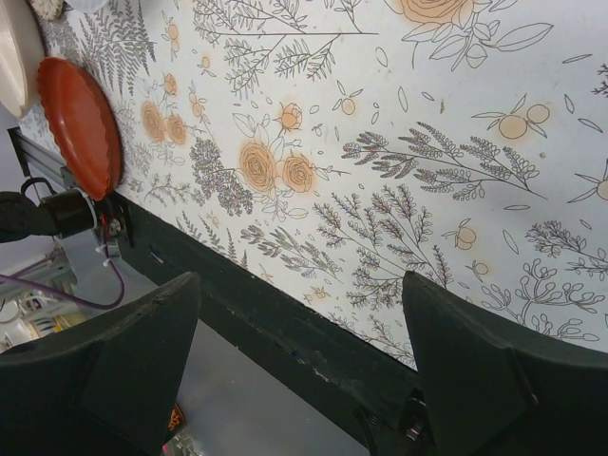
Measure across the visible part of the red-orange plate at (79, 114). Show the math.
Actual size ≈ 16.0 cm
Opposite edges: (55, 58), (111, 191)
Size in pixels = sqrt((111 - 55)^2 + (191 - 58)^2) = 144 px
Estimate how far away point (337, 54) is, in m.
0.21
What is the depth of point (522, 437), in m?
0.07
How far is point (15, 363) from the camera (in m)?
0.06
